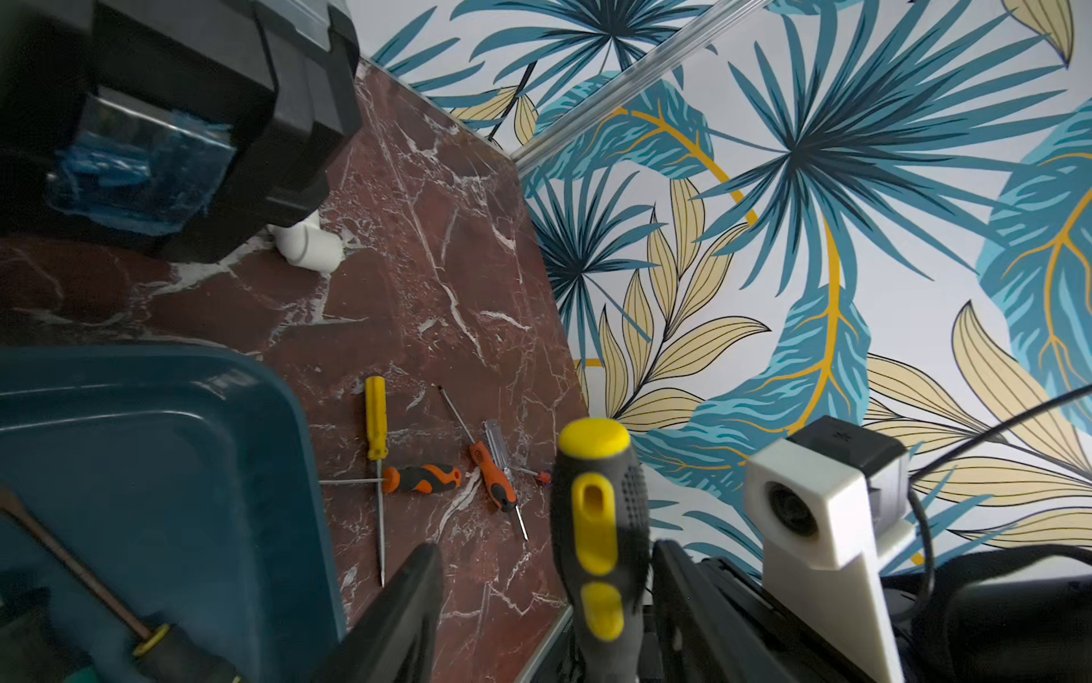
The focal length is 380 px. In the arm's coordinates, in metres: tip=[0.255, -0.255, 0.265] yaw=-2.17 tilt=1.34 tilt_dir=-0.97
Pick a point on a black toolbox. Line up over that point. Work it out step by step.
Black toolbox: at (176, 89)
Spot straight below the gripper: (545, 556)
Gap right in the picture ≈ -0.117 m
Gap up in the picture ≈ 0.150 m
Picture right, in the arm's axes = (cos(yaw), sin(yaw)) = (cos(-2.17), sin(-2.17)) = (-0.564, -0.826)
Picture up, in the arm's axes = (-sin(yaw), cos(yaw)) = (0.826, -0.564)
Move = gap right × picture right + gap up × picture up = -0.117 × (-0.564, -0.826) + 0.150 × (0.826, -0.564) = (0.190, 0.012) m
Goal = tip + move = (0.255, -0.255) + (0.190, 0.012) = (0.445, -0.243) m
Length of the move = √(0.190² + 0.012²) = 0.190 m
Lined up before moving (within 0.02 m)? 0.190 ≥ 0.02, so no
